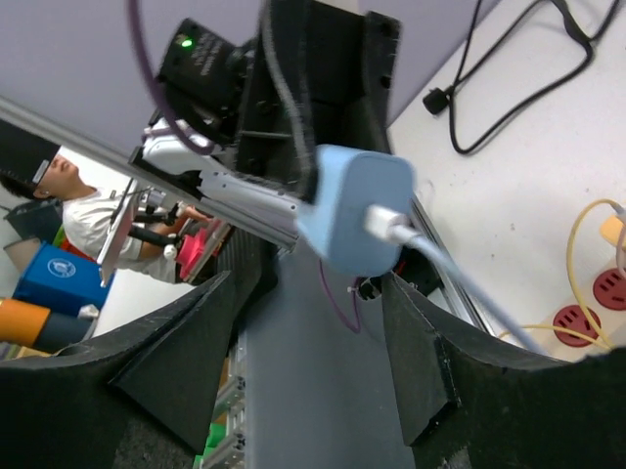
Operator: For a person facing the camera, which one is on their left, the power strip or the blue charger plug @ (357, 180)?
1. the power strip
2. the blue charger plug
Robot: 1
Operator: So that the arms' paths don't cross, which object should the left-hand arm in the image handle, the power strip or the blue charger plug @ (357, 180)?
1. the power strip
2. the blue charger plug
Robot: 2
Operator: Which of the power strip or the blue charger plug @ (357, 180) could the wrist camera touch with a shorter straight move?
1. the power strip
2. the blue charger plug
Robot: 2
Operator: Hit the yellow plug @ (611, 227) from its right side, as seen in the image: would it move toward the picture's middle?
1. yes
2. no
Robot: 1
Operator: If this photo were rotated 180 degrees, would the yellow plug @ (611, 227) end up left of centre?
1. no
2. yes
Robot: 2
